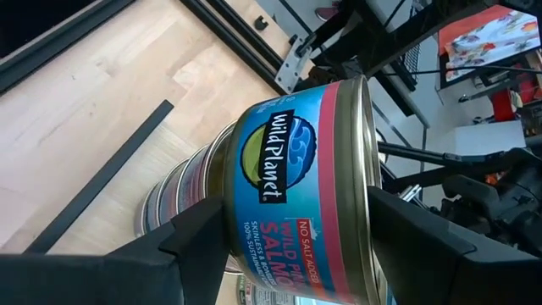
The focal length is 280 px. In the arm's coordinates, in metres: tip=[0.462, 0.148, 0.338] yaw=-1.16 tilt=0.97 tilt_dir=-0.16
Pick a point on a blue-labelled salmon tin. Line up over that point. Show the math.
Blue-labelled salmon tin: at (288, 177)
Going straight down, the gripper lands at: (298, 203)
Offset right in the picture ≈ -0.018 m
Offset up in the picture ≈ 0.004 m
Picture right, in the arm's axes = (cos(yaw), sin(yaw)) = (cos(-1.16), sin(-1.16)) = (0.399, -0.917)
Picture up, in the arm's axes = (-sin(yaw), cos(yaw)) = (0.917, 0.399)
Move = offset right × picture right + offset up × picture up = -0.018 × (0.399, -0.917) + 0.004 × (0.917, 0.399) = (-0.004, 0.018) m
Goal = tip + move = (0.462, 0.148) + (-0.004, 0.018) = (0.458, 0.166) m
Distance to move = √((-0.004)² + 0.018²) = 0.018 m
Already lined up (within 0.02 m)? 0.018 < 0.02, so yes
